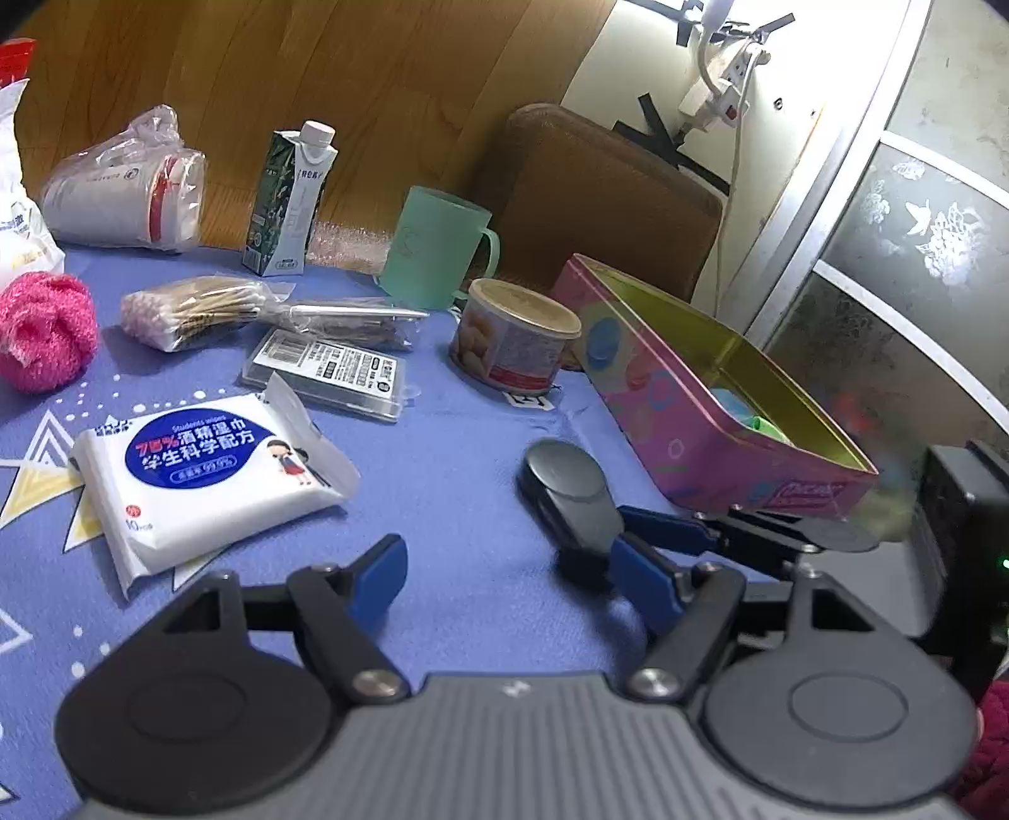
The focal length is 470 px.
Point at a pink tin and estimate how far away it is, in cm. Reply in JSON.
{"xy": [700, 403], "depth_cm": 28.1}
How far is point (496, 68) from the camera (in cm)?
36.9
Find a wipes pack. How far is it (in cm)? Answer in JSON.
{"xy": [209, 474], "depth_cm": 14.5}
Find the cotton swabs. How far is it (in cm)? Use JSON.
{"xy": [196, 308], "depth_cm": 19.9}
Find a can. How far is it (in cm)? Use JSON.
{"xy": [511, 340], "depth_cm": 30.2}
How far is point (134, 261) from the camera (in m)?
0.25
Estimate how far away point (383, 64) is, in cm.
33.1
